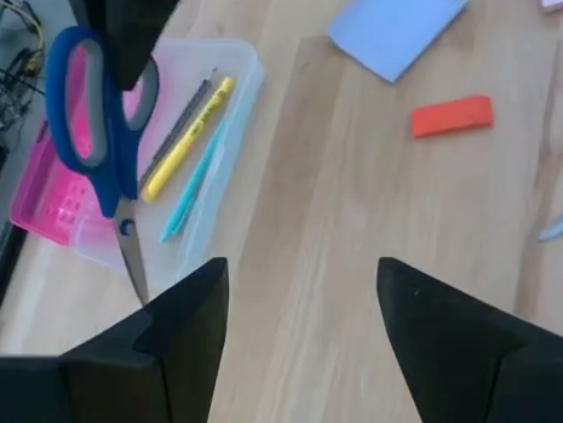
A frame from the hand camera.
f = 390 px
To narrow the gap between the blue notepad at (389, 24) and the blue scissors at (105, 166) by nudging only the blue scissors at (105, 166), which side of the blue scissors at (105, 166) do you touch, left or right, in the camera's view?
[A] left
[B] right
Answer:
A
If the blue scissors at (105, 166) were removed, would the number of items to the left of the gripper, from the camera's view, go down?
[A] yes
[B] no
Answer:
A
